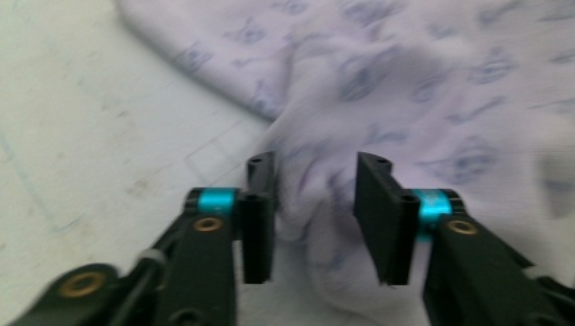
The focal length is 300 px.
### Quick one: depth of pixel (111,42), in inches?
8.5

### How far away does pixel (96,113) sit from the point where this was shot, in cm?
18.3

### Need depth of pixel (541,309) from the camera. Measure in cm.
4.8

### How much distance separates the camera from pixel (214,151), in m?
0.173

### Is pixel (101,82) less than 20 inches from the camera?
yep

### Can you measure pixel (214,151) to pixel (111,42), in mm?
128

